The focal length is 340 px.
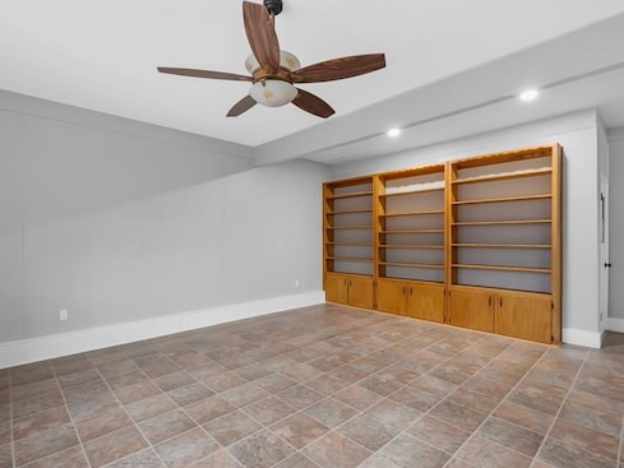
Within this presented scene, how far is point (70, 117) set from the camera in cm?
368

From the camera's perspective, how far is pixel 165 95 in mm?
3477

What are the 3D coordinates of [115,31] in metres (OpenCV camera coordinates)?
(-1.44, -1.48, 2.36)

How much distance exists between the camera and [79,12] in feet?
7.04

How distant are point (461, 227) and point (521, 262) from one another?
925 mm

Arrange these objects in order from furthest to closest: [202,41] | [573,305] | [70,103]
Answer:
[573,305] → [70,103] → [202,41]

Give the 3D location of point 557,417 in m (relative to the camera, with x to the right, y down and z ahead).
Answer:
(1.78, 1.35, 2.60)

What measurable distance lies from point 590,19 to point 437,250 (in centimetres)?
363

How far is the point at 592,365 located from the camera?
3647 mm

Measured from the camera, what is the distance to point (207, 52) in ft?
8.77

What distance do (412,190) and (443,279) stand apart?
1543 millimetres

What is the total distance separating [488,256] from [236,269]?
3800mm

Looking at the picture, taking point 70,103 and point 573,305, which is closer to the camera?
point 70,103

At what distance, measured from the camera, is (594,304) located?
4.21m

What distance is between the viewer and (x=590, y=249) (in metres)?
4.24

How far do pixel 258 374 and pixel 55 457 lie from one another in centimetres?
166

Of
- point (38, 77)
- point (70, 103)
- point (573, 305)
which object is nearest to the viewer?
point (38, 77)

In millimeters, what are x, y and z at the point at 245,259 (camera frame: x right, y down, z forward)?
(-1130, 429, 5548)

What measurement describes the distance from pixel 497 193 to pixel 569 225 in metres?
0.96

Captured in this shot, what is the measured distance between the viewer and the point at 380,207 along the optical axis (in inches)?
242

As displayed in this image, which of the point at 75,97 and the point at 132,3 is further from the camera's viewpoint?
the point at 75,97

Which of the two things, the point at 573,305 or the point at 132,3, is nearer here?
the point at 132,3

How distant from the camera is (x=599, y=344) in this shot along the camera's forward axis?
4195mm
